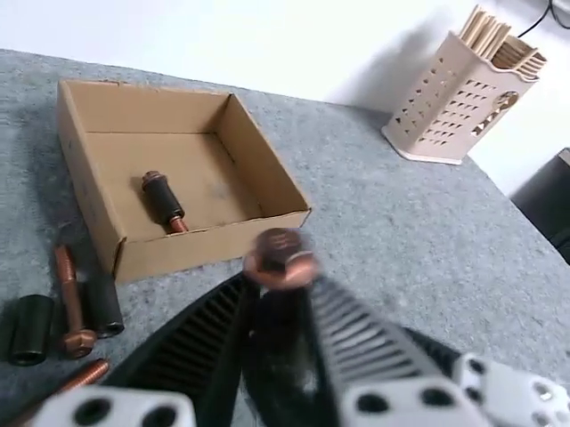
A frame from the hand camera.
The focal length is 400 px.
Please compare the beige slotted holder at x=463, y=98 and the box at x=214, y=239 and say which is nearer to the camera.
box
In terms of distance from the camera, does the copper bolt at x=280, y=260 exceed the point at x=457, y=116?
No.
the camera and the point at x=219, y=19 more than 100 centimetres apart?
No.
Out of the point at x=451, y=337 and the point at x=272, y=302, which is closer in?
point at x=272, y=302
Can you tell how far the point at x=426, y=108 is from the camera (cm)?
55.1
farther from camera: the point at x=548, y=254 or the point at x=120, y=311?
point at x=548, y=254
